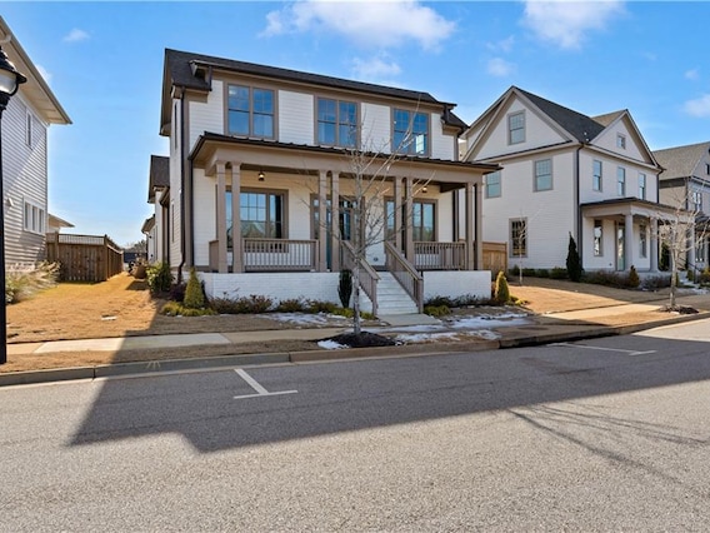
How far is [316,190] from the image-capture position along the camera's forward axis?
17665mm

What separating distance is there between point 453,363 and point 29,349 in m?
7.40

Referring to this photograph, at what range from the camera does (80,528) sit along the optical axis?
3266 mm

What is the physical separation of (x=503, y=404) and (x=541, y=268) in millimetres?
23991

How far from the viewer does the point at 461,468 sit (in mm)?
4213

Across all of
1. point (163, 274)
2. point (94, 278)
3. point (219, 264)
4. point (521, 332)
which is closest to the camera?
point (521, 332)

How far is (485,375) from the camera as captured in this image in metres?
7.93

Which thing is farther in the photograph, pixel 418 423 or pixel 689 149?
pixel 689 149

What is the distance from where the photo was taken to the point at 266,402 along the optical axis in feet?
20.8

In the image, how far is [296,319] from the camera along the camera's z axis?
540 inches

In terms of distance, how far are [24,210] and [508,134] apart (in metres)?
23.9

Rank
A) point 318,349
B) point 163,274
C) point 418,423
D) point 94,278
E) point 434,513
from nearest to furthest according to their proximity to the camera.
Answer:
point 434,513 < point 418,423 < point 318,349 < point 163,274 < point 94,278

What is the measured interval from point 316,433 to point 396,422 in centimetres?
90

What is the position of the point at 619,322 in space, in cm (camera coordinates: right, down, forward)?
(711, 149, 1420)

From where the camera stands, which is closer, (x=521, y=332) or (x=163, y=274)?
(x=521, y=332)

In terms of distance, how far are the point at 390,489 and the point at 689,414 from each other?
391 cm

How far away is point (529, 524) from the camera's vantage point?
329cm

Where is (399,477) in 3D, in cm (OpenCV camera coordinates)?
(34, 161, 404)

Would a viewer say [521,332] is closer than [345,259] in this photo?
Yes

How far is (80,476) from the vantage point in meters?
4.10

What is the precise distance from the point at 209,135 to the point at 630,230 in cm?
2259

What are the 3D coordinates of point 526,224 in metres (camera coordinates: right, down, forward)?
(9.52, -2.32, 29.28)

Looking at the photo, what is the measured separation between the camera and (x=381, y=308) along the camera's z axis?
1513cm
